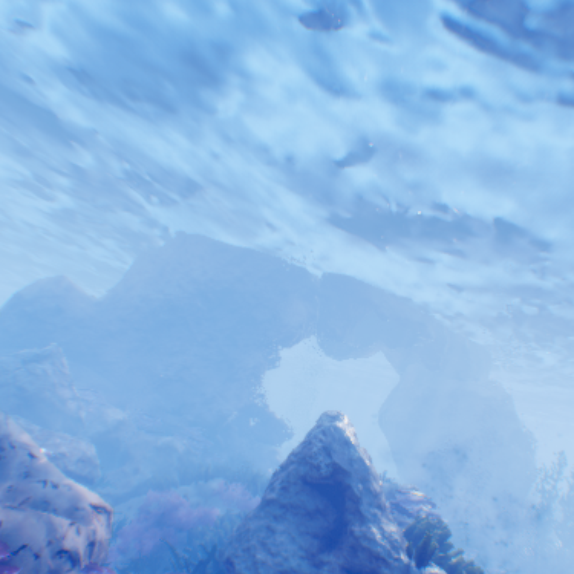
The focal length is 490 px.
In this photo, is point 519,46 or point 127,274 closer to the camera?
point 519,46

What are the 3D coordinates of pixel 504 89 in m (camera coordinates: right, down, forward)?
(4.98, -4.37, 11.45)

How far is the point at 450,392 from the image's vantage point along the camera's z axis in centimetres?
2985

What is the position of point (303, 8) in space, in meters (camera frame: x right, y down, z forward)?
(0.44, -5.70, 11.33)

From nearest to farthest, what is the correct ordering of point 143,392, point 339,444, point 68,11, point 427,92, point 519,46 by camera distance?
point 339,444 < point 519,46 < point 427,92 < point 68,11 < point 143,392

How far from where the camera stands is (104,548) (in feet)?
26.0

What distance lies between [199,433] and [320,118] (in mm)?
14743

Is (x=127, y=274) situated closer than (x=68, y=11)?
No

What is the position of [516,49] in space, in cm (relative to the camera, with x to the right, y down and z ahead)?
(475, -475, 1043)

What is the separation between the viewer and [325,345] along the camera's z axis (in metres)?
30.8

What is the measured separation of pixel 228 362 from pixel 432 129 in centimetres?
1627

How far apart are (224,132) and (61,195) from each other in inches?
542

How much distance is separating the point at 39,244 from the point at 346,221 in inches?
1081

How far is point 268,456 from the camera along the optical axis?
25.4m

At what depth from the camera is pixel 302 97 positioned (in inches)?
551

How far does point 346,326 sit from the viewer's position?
28.0 metres

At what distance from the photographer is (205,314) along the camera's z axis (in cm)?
2567

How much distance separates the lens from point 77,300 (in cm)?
2406

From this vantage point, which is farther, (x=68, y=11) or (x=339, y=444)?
(x=68, y=11)

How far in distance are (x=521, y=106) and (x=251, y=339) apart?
17757 millimetres

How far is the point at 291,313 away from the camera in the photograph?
26.2m

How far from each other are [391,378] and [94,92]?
151 ft

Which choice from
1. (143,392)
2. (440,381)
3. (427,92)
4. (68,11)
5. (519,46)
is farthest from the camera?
(440,381)
